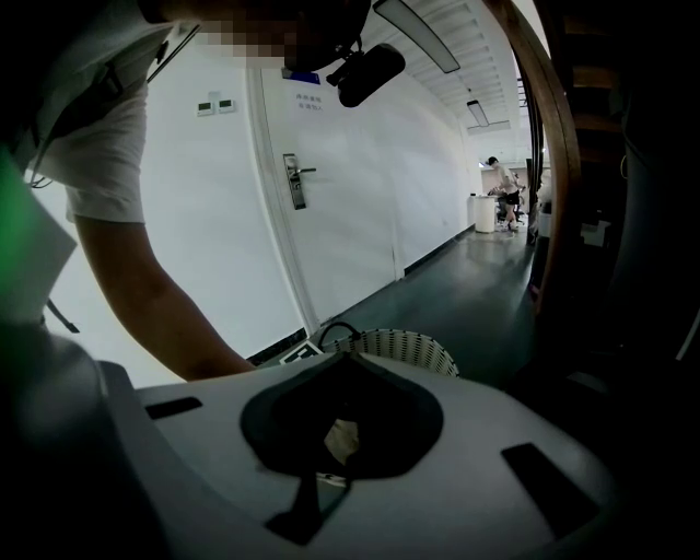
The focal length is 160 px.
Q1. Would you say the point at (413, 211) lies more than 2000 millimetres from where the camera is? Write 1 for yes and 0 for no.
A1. 0

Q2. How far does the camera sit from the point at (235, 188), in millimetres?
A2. ~670 millimetres

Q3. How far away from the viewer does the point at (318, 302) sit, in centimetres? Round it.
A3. ~110 centimetres

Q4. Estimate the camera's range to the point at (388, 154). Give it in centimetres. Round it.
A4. ~124 centimetres

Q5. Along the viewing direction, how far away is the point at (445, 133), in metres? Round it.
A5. ~1.89 metres

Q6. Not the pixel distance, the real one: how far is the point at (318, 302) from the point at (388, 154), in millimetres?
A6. ~1372 millimetres

